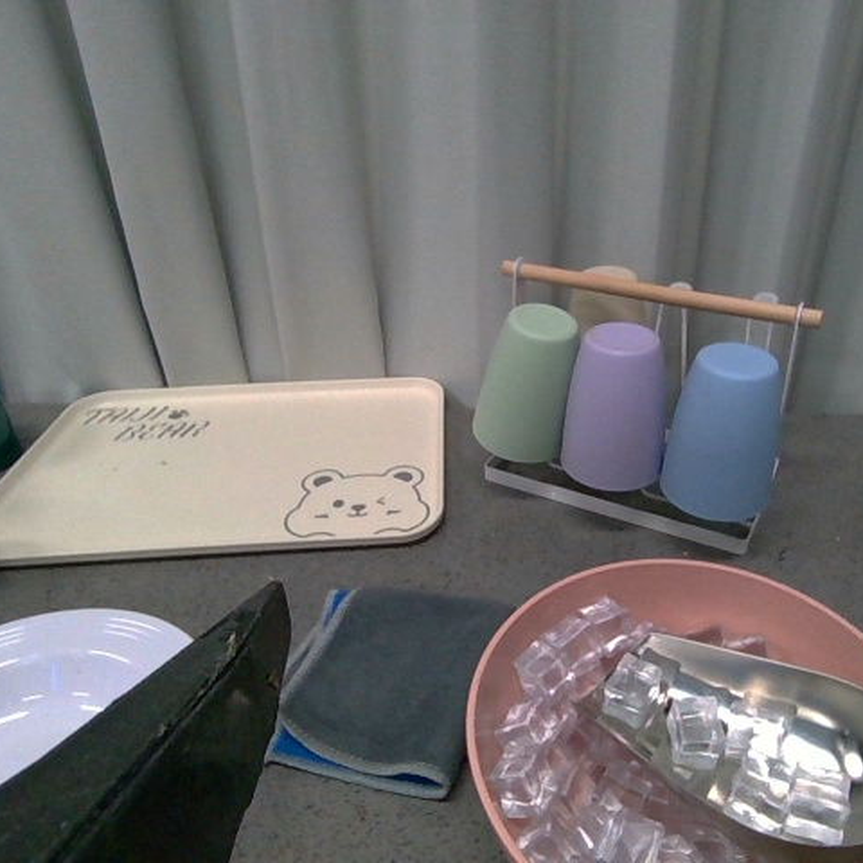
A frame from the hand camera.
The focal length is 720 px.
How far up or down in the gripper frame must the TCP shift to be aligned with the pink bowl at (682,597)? 20.1 centimetres down
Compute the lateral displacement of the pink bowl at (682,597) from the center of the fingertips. 8.6 centimetres to the right
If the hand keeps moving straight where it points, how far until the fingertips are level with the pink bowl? 22.0 centimetres
